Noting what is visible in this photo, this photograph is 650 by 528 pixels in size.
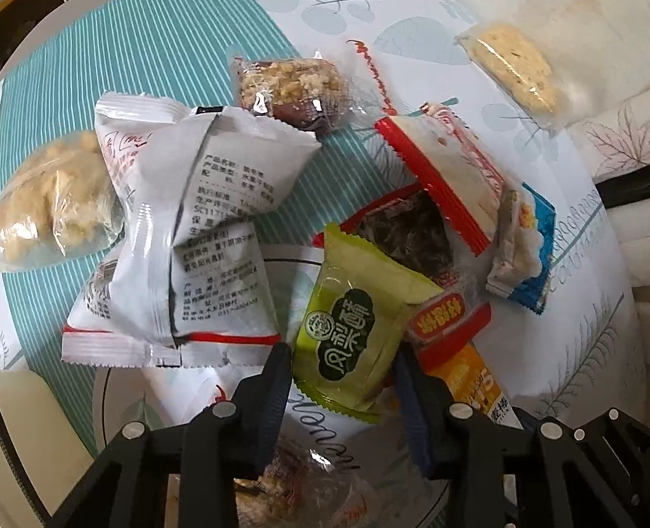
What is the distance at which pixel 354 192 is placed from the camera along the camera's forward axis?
0.145 m

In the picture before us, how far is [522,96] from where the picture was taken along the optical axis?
175 millimetres

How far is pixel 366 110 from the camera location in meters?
0.154

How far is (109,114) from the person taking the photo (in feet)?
0.271

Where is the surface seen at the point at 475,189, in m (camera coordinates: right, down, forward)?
(0.064, -0.033, 0.121)

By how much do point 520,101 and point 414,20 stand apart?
10.2 centimetres

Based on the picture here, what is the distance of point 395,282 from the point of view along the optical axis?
0.106m

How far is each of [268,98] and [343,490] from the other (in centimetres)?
17.8

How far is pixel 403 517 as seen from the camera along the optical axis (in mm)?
123

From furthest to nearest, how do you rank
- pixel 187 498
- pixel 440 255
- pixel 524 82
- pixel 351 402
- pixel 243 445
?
pixel 524 82 > pixel 440 255 > pixel 351 402 > pixel 243 445 > pixel 187 498

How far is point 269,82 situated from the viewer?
11.4cm

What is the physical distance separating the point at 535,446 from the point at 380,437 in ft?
0.275

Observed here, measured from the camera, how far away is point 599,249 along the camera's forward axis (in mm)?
176

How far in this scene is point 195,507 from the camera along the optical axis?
0.044 meters

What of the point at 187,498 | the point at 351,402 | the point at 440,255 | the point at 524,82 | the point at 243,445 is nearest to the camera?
the point at 187,498

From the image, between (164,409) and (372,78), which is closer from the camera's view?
(164,409)

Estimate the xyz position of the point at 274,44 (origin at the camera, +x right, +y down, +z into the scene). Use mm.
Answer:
(-32, -133, 153)

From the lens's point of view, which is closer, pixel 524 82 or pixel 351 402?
pixel 351 402

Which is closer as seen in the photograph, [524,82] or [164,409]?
[164,409]

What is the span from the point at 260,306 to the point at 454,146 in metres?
0.107

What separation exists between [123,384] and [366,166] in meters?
0.157

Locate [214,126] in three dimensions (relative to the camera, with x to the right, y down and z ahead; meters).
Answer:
(-0.035, -0.043, 0.086)

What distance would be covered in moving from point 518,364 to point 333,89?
0.174 m
